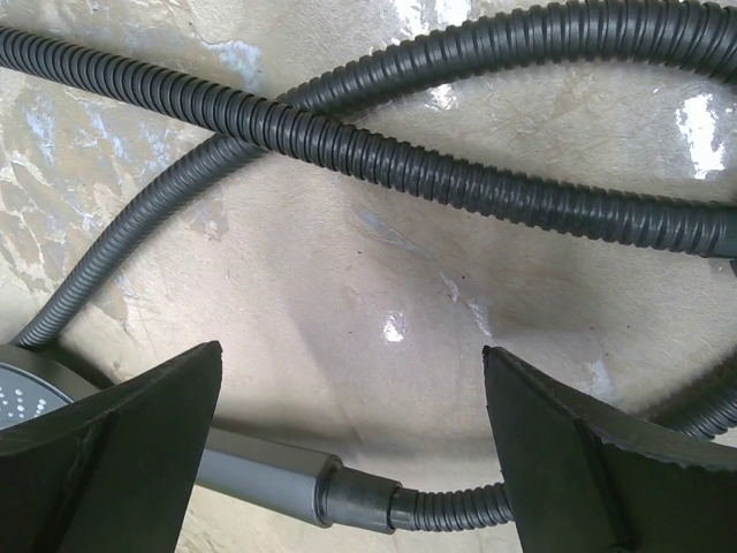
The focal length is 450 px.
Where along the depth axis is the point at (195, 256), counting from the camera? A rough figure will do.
19 cm
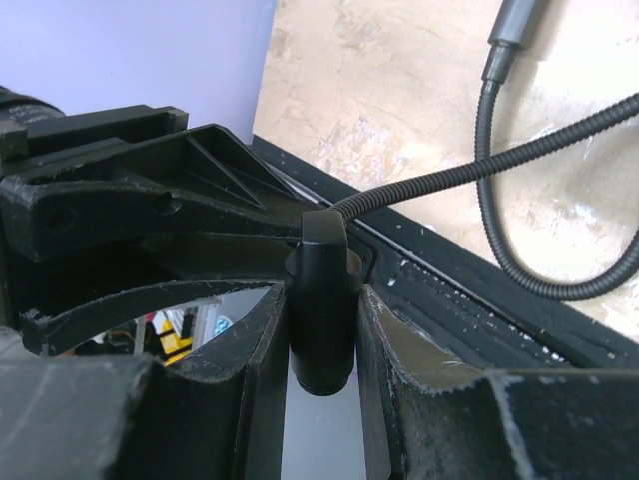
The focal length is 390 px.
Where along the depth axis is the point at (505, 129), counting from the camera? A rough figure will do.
35 cm
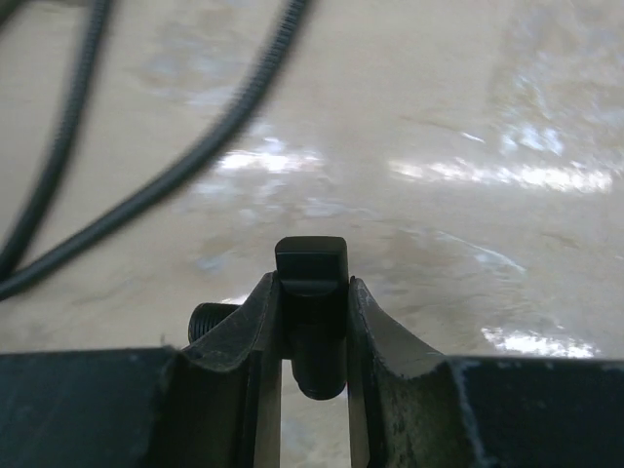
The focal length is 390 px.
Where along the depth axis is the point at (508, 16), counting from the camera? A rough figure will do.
20 cm
